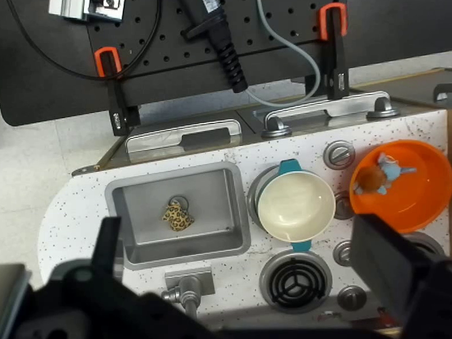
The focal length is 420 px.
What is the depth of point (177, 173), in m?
0.781
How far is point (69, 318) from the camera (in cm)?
11.0
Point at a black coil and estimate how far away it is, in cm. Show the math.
Pixel: (297, 284)
Edges: (269, 295), (322, 271)
Size in the image = √((322 − 269)² + (295 − 271)²) = 58 px
True size ≈ 10.7 cm
Distance = focal length × true size ÷ size in the image = 420 × 10.7 ÷ 58 = 77.5 cm
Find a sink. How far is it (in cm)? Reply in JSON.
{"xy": [211, 204], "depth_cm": 87.0}
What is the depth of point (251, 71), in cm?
53.2
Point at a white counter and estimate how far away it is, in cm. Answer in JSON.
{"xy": [72, 221], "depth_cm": 85.7}
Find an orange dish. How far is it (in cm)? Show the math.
Pixel: (426, 199)
Edges: (357, 164), (449, 202)
Size in the image = √((449 − 357)² + (202 − 164)²) = 100 px
True size ≈ 16.3 cm
Distance = focal length × true size ÷ size in the image = 420 × 16.3 ÷ 100 = 68.5 cm
